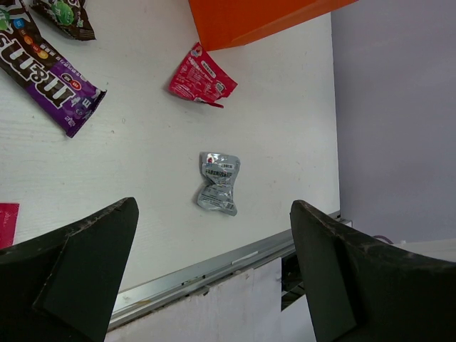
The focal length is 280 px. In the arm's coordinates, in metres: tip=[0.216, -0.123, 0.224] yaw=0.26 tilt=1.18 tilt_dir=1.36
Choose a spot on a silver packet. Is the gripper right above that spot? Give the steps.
Silver packet: at (219, 183)
Where the gripper would land: (69, 200)
Offset right in the picture ≈ 0.202 m
Offset up in the picture ≈ 0.025 m
Picture right, in the arm's axes = (cos(yaw), sin(yaw)) = (cos(0.26), sin(0.26)) = (0.966, 0.257)
Picture up, in the arm's axes = (-sin(yaw), cos(yaw)) = (-0.257, 0.966)
Move = offset right × picture right + offset up × picture up = 0.202 × (0.966, 0.257) + 0.025 × (-0.257, 0.966) = (0.189, 0.076) m
Target = tip + move = (0.216, -0.123) + (0.189, 0.076) = (0.405, -0.047) m
Distance to move = √(0.189² + 0.076²) = 0.204 m
Lined up (within 0.02 m)? 0.204 ≥ 0.02, so no
